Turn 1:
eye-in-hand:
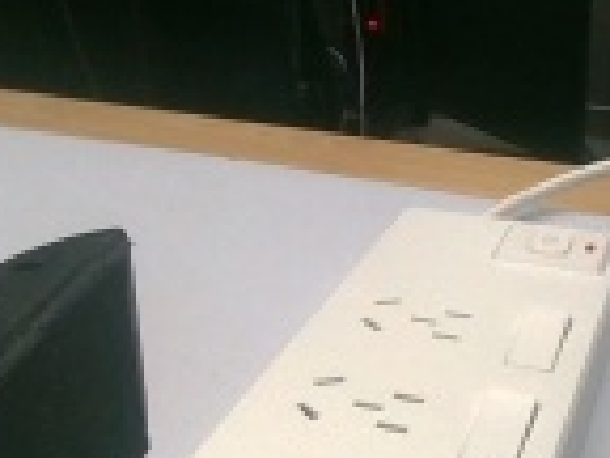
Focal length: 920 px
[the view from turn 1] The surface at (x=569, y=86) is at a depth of 199.0 cm.
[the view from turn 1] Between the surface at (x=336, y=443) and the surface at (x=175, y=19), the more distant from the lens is the surface at (x=175, y=19).
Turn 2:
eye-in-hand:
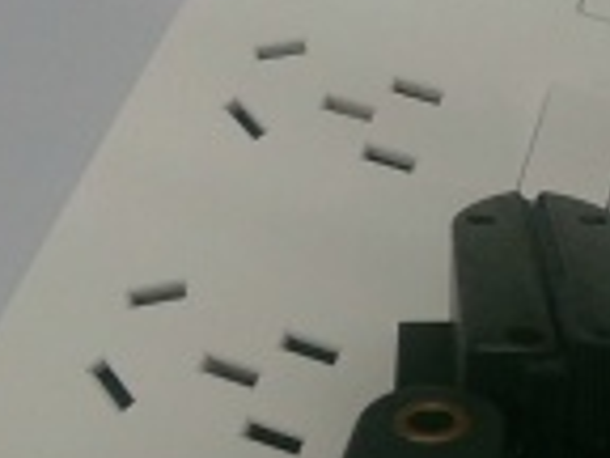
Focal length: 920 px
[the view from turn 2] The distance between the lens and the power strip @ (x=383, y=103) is 14.4 cm.
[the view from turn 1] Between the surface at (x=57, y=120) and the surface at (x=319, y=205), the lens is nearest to the surface at (x=319, y=205).
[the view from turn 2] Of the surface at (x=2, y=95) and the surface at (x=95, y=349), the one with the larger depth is the surface at (x=2, y=95).
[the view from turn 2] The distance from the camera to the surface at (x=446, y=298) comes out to 12.8 cm.
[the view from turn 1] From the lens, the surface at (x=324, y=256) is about 37.4 cm away.
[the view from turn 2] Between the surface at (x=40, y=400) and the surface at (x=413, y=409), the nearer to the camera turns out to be the surface at (x=413, y=409).
